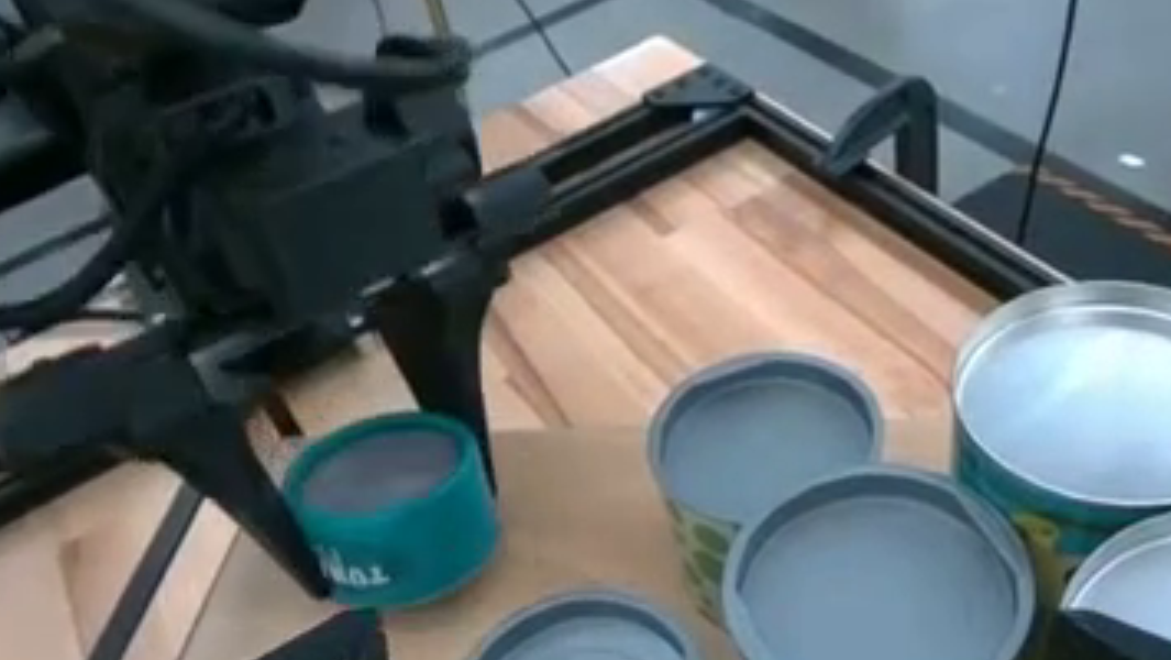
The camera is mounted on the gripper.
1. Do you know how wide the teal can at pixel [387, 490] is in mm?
58 millimeters
